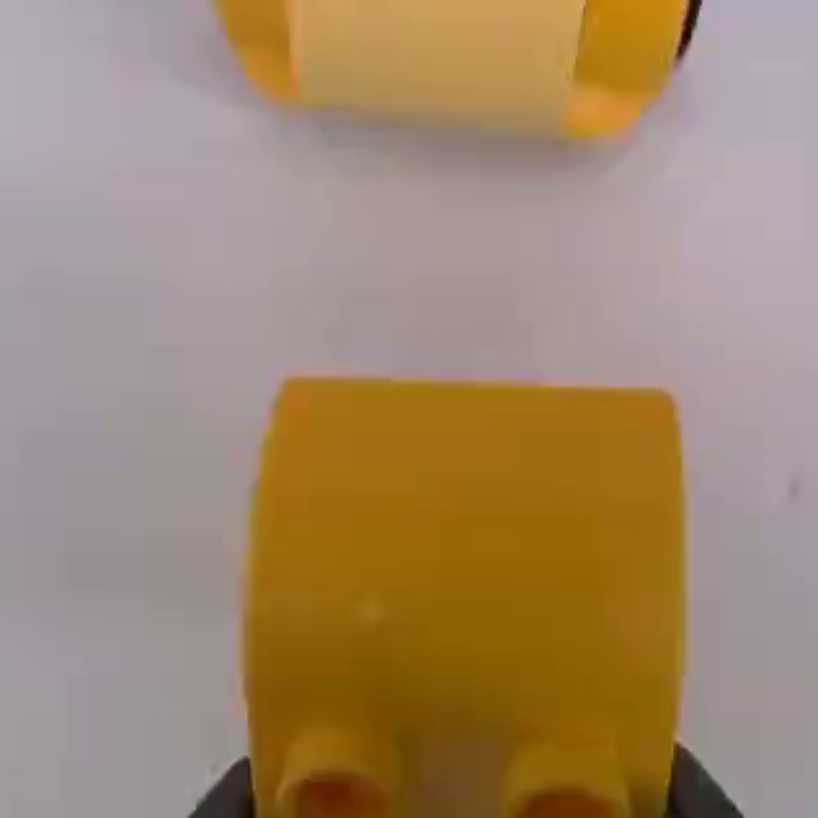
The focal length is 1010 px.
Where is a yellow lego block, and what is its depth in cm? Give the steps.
Pixel: (465, 594)
Opposite edges: (245, 688), (678, 703)
Size in pixels = sqrt((678 - 245)^2 + (703 - 688)^2) = 433 px
Physical size: about 3.0 cm
Depth = focal length * physical size / size in pixels = 1010 * 3.0 / 433 = 7.0 cm
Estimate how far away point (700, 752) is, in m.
0.16
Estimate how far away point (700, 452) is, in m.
0.15
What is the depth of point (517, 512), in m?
0.07
